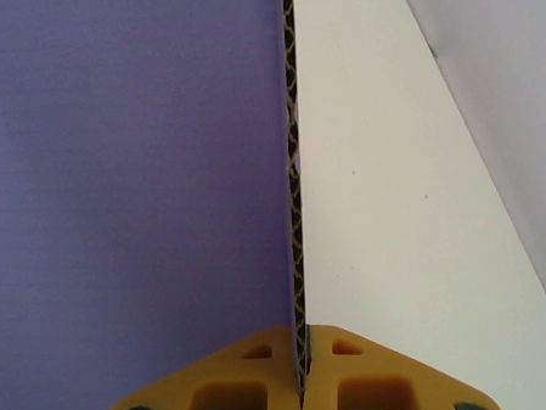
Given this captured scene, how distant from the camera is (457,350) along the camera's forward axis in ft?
1.06

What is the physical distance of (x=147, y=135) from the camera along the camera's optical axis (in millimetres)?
116

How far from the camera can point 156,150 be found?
11.6 cm

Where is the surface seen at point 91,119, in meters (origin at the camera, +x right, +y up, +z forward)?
(-0.044, 0.021, 0.117)

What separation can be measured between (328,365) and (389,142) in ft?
0.86

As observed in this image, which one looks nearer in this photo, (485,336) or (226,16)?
(226,16)

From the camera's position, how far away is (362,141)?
0.30 m

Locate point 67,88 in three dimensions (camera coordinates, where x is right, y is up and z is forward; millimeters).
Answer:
(-50, 29, 117)

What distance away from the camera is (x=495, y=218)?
16.03 inches

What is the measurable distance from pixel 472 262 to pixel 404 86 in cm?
14.6

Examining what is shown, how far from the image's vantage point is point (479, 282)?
1.193ft

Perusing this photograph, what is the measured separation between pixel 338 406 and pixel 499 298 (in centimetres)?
35.9

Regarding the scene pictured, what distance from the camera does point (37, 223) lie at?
0.12 meters

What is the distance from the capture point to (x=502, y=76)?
40.5 cm

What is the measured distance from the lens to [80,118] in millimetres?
117

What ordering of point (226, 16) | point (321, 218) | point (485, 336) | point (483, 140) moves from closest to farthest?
1. point (226, 16)
2. point (321, 218)
3. point (485, 336)
4. point (483, 140)

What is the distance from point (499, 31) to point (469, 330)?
0.25 m

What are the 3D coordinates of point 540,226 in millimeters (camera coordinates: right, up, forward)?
(262, -22, 449)

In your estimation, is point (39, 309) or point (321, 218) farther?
point (321, 218)

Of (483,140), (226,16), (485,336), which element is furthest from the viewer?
(483,140)

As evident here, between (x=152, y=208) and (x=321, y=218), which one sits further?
(x=321, y=218)

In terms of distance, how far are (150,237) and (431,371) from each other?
73 mm

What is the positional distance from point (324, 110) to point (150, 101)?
17.8 centimetres
